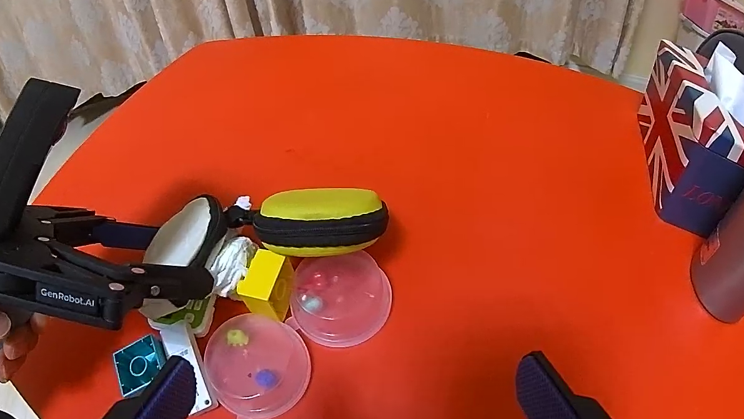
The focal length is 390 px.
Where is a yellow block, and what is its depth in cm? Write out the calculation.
Pixel: (265, 289)
Endpoints: (257, 313), (276, 253)
Size in pixels = √((276 - 257)² + (313 - 253)²) = 63 px
True size ≈ 3.6 cm
Distance from the camera = focal length × true size / size in pixels = 390 × 3.6 / 63 = 22.3 cm
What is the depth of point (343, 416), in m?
0.190
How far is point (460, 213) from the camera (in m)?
0.261
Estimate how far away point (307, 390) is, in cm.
20.0
